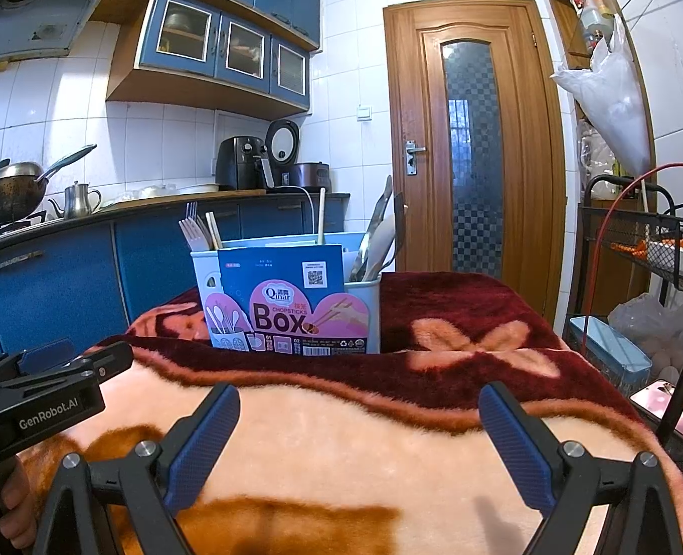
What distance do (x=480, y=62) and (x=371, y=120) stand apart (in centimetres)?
66.9

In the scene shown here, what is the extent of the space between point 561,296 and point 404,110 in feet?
3.982

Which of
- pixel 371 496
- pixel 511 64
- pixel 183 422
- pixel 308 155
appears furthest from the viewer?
pixel 308 155

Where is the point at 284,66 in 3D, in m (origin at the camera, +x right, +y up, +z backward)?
(-0.320, 1.145, -1.362)

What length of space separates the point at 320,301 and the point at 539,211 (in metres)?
1.370

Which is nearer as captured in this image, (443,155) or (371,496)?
(371,496)

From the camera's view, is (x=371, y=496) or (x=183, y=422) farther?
(x=371, y=496)

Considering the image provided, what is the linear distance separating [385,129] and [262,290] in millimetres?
1464

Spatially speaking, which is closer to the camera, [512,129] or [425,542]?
[425,542]

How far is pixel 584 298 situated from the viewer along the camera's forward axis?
454mm

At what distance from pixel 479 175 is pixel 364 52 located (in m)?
0.950

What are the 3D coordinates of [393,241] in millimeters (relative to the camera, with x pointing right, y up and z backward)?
(42, 29, -248)

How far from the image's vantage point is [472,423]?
0.170m

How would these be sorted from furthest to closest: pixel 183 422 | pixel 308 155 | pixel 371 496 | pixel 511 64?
pixel 308 155 > pixel 511 64 > pixel 371 496 > pixel 183 422

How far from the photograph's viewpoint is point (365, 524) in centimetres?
10.8

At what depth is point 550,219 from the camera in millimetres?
1185

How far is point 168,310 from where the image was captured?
424 mm

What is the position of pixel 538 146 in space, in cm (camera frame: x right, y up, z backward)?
(90.6, 63.6, -113.3)

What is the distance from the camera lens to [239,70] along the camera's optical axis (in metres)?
1.110

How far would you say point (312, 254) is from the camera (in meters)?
0.259

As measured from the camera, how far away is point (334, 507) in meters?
0.119

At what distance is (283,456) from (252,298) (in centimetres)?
15.8

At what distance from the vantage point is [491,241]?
4.440ft
